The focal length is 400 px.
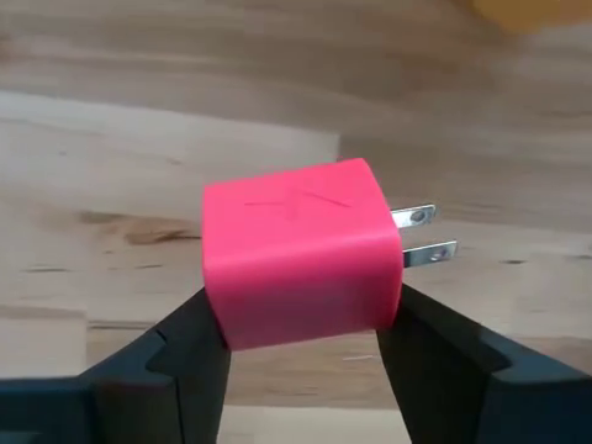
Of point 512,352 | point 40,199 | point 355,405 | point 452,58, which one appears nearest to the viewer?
point 512,352

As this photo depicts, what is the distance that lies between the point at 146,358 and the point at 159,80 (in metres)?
0.12

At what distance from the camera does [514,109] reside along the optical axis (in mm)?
184

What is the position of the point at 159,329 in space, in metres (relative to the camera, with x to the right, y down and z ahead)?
(-0.025, 0.020, 0.072)

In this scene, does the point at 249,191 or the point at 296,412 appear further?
the point at 296,412

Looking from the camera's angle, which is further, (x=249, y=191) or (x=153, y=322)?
(x=153, y=322)

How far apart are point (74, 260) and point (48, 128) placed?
54 mm

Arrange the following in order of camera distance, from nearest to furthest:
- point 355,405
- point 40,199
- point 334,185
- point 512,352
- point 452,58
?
point 512,352
point 334,185
point 40,199
point 452,58
point 355,405

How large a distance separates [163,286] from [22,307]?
0.06 m

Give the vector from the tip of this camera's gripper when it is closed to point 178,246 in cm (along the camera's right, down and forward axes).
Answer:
(-5.4, -0.9, 5.9)

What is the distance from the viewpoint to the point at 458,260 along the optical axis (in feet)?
0.63

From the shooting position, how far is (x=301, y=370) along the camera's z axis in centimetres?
18.9

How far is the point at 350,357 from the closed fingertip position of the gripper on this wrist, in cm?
9.7

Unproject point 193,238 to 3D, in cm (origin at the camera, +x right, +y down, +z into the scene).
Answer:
(-4.4, 0.7, 16.9)

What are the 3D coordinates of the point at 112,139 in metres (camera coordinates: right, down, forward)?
(-0.074, -0.033, 0.156)

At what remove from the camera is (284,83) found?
0.539 ft

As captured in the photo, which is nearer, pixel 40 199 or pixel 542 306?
pixel 40 199

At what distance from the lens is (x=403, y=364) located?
0.285 ft

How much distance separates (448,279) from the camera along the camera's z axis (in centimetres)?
19.3

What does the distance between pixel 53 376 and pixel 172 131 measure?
12.0 cm

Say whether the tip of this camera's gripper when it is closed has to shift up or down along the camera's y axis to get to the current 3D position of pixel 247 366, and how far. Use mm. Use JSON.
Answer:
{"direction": "down", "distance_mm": 48}

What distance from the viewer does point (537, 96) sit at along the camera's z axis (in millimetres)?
185

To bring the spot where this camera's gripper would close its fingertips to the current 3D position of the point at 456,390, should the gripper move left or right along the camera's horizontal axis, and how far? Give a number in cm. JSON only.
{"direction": "right", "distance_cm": 2.3}

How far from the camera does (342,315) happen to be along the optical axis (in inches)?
3.36

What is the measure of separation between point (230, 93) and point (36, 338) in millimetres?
133

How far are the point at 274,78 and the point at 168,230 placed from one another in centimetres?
7.7

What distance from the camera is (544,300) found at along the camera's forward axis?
0.20 metres
